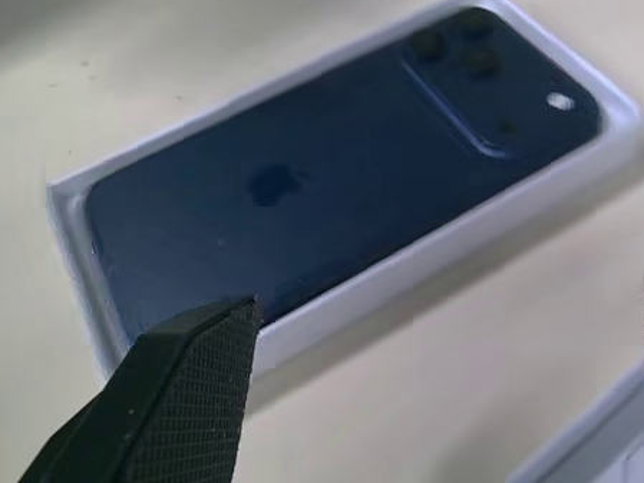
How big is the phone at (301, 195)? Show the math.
True size ≈ 16.2 cm
Endpoints: (106, 287), (566, 72)
Apparent size = sqrt((566 - 106)^2 + (287 - 72)^2) = 508 px
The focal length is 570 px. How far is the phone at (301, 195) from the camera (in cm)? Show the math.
Distance = focal length * true size / apparent size = 570 * 16.2 / 508 = 18.2 cm
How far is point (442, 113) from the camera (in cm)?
18.9
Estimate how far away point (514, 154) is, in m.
0.176
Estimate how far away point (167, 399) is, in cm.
6.5
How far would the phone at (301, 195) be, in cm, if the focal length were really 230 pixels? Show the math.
Distance = focal length * true size / apparent size = 230 * 16.2 / 508 = 7.3 cm
